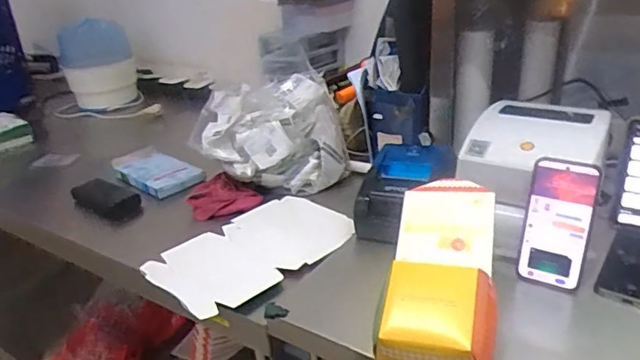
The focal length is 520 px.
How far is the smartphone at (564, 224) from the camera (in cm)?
66.7
